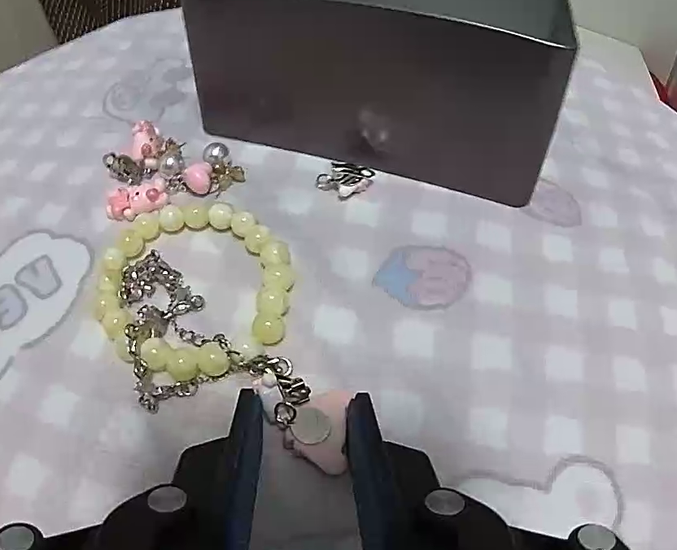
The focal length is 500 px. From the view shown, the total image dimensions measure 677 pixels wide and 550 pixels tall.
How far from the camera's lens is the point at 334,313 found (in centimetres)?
15.2

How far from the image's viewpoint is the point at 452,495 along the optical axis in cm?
8.0

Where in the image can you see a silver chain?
[165, 313]

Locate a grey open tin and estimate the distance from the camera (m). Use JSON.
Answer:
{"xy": [385, 93], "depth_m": 0.166}

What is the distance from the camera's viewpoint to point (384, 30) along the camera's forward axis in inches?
5.81

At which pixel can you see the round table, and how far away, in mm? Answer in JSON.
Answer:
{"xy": [670, 338], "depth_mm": 148}

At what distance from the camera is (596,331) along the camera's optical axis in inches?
5.88

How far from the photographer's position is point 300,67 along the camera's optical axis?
0.169 m

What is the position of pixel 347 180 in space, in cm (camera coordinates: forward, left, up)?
(18.9, -0.4, 3.6)

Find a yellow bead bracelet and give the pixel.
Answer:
[271, 272]

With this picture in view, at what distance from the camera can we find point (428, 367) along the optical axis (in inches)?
5.57

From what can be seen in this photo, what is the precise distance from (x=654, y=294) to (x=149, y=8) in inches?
29.44

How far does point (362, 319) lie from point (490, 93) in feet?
0.276

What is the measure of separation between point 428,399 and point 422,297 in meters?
0.035

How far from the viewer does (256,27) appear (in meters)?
0.161

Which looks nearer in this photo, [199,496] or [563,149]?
[199,496]

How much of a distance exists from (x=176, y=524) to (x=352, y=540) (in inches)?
2.21

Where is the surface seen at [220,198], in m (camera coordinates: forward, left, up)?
(0.183, 0.044, 0.029)

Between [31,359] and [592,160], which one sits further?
[592,160]

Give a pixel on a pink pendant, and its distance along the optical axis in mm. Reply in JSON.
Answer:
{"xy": [324, 444], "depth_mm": 125}

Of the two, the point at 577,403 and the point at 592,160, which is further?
the point at 592,160

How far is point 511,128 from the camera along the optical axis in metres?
0.160
